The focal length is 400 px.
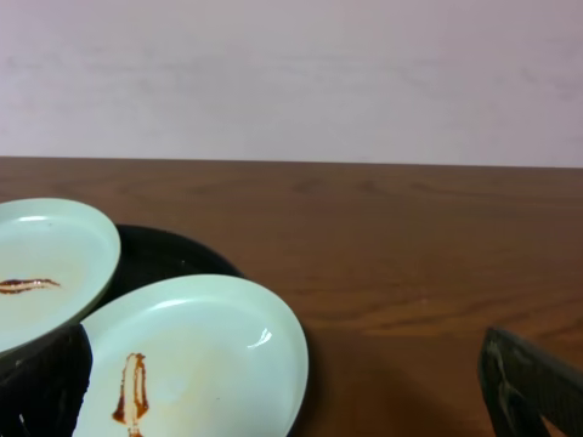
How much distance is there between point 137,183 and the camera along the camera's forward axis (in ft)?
1.76

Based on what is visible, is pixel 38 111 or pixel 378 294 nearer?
pixel 378 294

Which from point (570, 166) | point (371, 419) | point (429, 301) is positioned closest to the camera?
point (371, 419)

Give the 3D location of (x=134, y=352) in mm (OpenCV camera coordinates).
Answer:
(-113, 96, 278)

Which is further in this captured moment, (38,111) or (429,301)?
(38,111)

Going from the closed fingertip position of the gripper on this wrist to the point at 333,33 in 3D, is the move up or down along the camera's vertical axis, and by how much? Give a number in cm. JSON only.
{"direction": "up", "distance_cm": 27.8}

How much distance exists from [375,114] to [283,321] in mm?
395

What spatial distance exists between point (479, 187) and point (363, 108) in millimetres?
195

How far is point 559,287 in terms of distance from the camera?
37.5cm

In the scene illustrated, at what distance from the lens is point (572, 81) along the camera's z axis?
1.831ft

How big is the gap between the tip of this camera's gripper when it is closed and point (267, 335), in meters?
0.19

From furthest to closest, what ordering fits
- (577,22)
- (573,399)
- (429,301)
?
(577,22) > (429,301) > (573,399)

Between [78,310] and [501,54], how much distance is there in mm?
586

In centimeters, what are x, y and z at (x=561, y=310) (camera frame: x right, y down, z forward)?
(23.5, 8.0, 34.8)

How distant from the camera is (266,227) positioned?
451 millimetres

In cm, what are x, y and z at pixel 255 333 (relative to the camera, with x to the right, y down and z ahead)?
(-2.6, 8.2, 28.2)

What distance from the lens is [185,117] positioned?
57.2 centimetres

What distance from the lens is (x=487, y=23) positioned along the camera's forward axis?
0.52m

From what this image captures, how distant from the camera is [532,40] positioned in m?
0.53

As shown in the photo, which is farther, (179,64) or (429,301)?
(179,64)

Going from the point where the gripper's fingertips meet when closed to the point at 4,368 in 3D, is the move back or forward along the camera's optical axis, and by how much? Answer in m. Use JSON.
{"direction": "back", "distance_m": 0.027}

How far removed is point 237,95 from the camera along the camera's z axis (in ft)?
1.82

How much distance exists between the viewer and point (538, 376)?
0.249 feet

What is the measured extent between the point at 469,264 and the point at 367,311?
0.443 feet

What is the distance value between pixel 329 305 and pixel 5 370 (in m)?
0.29

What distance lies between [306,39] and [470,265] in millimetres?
347

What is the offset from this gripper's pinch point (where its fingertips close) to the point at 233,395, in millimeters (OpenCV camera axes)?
(-33, 75, 148)
